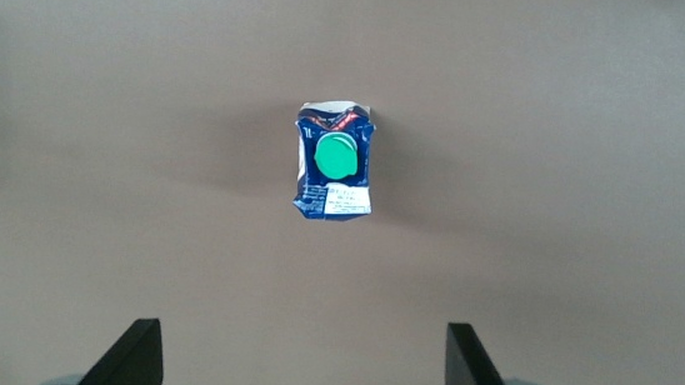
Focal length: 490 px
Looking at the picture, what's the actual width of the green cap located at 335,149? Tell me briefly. 3.1 cm wide.
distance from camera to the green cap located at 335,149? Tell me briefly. About 35.5 cm.
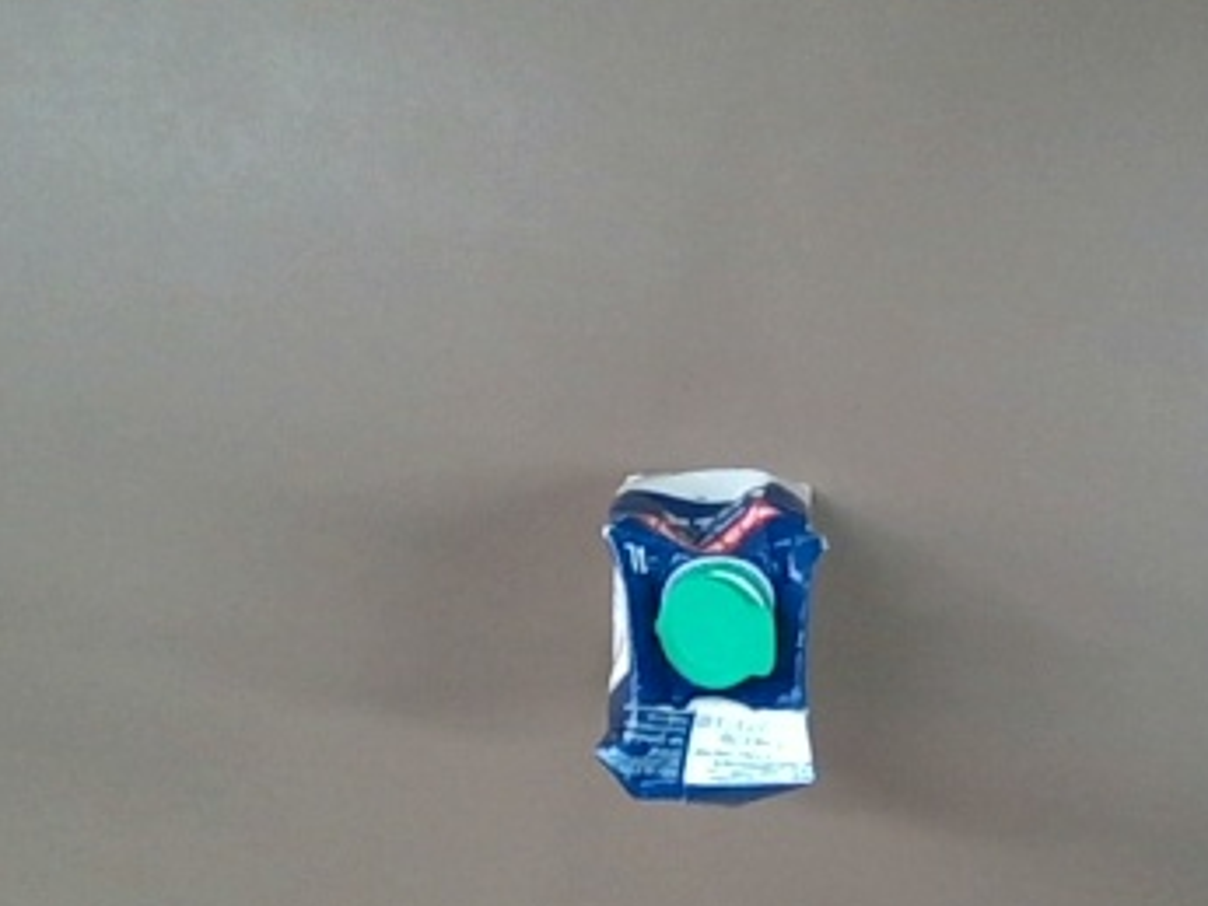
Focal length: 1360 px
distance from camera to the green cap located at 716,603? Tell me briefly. About 35.6 cm.
